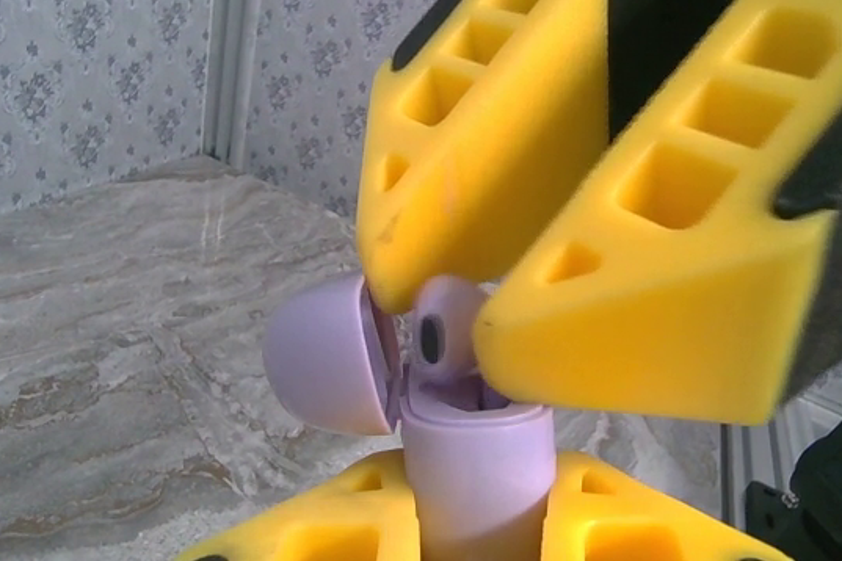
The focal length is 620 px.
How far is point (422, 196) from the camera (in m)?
0.085
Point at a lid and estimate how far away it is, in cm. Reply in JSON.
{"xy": [330, 359], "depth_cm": 7.6}
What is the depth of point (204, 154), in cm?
85.2
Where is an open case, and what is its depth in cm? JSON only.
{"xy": [479, 489], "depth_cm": 7.4}
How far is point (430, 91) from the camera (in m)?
0.099
